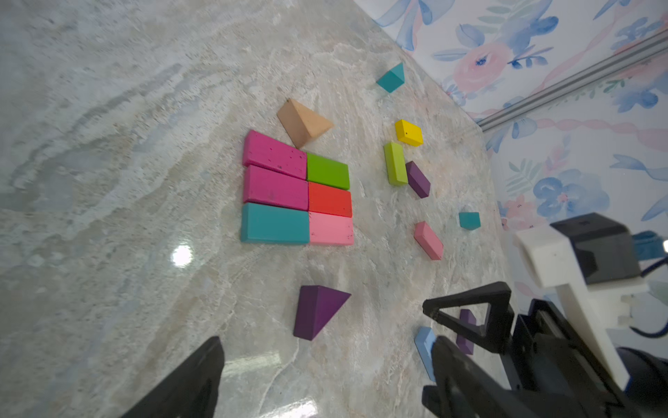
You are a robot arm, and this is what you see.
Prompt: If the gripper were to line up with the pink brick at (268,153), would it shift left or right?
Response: left

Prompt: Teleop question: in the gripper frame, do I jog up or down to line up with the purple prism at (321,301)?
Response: down

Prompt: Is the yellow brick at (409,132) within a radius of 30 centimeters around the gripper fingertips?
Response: no

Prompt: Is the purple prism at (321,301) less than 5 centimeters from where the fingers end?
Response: no

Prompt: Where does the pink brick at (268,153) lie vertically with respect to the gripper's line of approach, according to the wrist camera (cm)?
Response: up: 3.7 centimeters

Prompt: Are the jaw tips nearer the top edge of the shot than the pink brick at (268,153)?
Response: no

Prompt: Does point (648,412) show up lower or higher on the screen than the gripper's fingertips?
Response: lower

